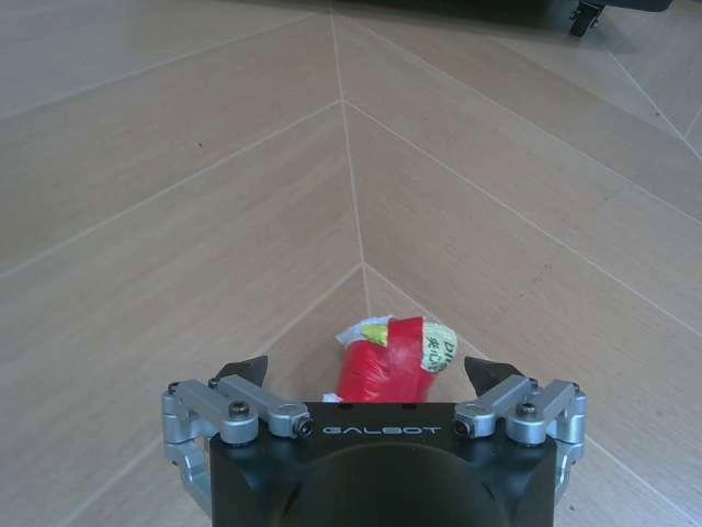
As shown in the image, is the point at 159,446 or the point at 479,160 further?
the point at 479,160

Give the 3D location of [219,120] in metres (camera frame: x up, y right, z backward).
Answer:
(0.124, -0.106, -0.362)

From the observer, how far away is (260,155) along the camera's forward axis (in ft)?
1.127

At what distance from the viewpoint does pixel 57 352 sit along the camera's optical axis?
0.225 metres

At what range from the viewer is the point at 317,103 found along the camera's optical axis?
0.401m

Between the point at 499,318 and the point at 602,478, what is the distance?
104mm

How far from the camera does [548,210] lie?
0.365 metres

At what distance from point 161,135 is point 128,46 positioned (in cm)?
13.9

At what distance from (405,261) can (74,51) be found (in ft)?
1.170

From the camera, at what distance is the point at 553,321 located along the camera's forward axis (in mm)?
293

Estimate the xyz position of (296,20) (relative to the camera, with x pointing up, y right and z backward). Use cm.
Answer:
(28.6, -5.6, -49.4)

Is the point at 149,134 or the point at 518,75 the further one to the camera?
the point at 518,75

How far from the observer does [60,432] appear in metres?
0.203

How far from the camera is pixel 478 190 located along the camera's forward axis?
1.196 feet

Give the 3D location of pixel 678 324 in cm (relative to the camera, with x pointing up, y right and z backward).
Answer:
(-4.2, 24.3, -31.0)

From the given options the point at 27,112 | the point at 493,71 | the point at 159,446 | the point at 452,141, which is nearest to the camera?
the point at 159,446

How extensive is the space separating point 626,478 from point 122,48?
515 millimetres

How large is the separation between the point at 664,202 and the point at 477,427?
0.398 m

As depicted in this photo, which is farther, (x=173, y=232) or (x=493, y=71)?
(x=493, y=71)

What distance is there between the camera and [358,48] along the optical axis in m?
0.478

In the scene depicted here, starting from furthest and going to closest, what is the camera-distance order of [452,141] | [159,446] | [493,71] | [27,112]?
[493,71] > [452,141] > [27,112] > [159,446]

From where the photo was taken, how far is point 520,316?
29.0cm

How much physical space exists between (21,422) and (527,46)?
2.116 feet
